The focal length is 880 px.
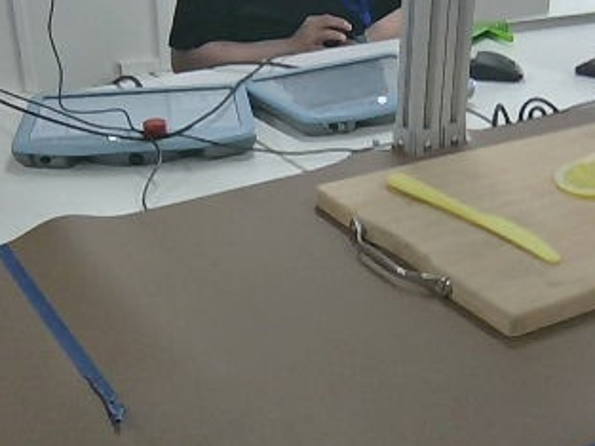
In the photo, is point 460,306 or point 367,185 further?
point 367,185

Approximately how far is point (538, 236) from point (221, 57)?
1.243 metres

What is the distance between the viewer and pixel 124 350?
0.535 m

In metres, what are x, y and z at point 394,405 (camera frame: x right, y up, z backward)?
(0.053, -0.100, -0.483)

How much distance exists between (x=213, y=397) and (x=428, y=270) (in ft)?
0.596

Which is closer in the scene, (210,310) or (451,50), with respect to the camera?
(210,310)

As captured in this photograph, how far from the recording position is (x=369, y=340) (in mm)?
540

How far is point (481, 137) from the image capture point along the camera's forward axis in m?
0.848

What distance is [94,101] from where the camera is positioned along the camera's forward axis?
3.987 feet

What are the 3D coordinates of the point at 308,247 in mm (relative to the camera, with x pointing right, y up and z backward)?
(9, -18, -653)

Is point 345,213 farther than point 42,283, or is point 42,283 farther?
point 345,213

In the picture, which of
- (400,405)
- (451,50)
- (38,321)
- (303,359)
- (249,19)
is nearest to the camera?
(400,405)

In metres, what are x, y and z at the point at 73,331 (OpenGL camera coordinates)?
(-0.140, -0.068, -0.555)

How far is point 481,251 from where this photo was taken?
0.605 metres

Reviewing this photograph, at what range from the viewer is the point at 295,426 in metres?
0.468

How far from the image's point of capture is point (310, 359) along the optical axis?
0.522 metres

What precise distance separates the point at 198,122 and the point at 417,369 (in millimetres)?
683

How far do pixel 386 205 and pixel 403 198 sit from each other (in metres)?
0.020

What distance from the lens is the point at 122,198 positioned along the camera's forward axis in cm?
99.3

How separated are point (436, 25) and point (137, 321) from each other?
0.378 m

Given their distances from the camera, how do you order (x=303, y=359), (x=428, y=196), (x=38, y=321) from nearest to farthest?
(x=303, y=359) → (x=38, y=321) → (x=428, y=196)

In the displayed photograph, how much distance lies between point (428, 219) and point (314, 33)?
3.836ft

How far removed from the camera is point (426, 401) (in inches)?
19.08
